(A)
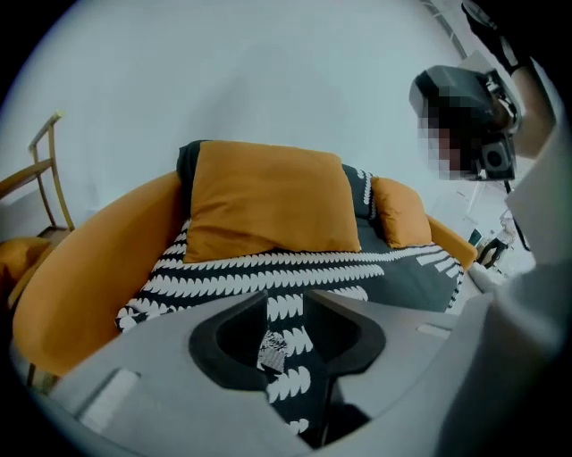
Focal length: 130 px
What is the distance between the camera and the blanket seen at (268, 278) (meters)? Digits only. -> 0.287
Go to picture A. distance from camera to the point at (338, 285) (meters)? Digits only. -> 0.305
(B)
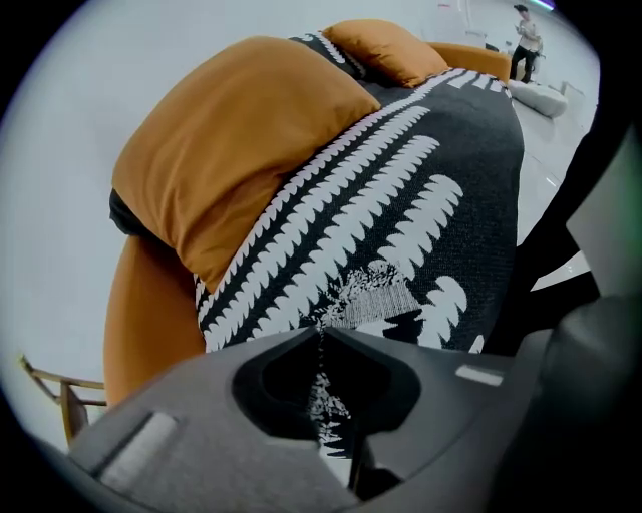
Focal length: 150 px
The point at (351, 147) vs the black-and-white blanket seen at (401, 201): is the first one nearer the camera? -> nope
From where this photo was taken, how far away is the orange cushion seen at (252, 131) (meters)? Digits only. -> 0.173
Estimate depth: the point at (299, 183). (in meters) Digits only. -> 0.235
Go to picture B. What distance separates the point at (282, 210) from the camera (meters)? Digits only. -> 0.224
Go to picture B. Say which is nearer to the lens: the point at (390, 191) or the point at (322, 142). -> point at (390, 191)
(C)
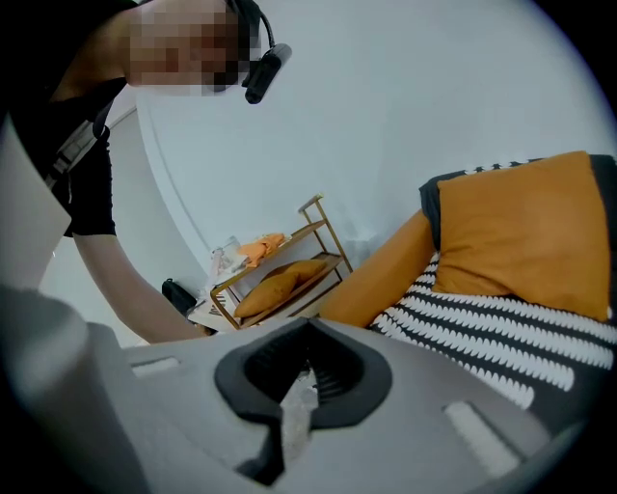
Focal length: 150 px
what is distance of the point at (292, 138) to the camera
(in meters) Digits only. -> 0.971
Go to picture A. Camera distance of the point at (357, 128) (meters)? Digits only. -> 0.554
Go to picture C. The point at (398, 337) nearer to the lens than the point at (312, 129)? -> yep
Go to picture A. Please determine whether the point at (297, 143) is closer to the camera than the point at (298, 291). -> nope
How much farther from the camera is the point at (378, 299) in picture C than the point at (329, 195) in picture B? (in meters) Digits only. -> 0.174
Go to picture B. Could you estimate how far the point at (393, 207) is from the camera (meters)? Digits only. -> 0.164
